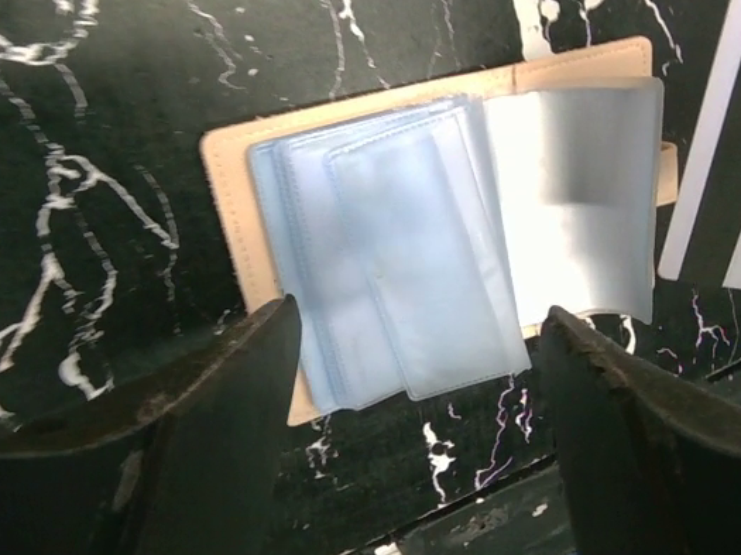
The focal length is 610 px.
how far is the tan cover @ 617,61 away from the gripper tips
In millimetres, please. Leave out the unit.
126
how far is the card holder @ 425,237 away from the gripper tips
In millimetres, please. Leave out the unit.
55
